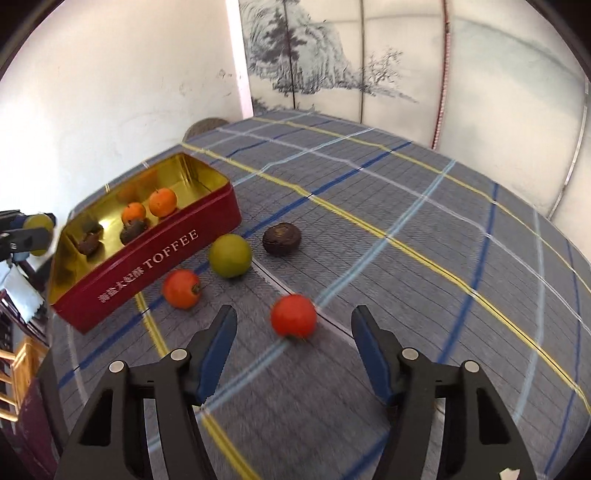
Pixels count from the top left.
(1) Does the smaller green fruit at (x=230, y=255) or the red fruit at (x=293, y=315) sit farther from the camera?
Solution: the smaller green fruit
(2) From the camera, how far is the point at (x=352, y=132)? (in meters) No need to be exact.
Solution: about 0.43 meters
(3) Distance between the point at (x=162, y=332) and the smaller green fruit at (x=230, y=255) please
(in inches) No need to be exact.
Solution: about 3 inches
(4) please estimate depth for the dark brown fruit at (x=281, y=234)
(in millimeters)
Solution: about 195 millimeters
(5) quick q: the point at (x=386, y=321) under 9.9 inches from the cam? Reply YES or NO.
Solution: YES
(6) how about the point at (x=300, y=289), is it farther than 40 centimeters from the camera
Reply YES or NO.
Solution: NO
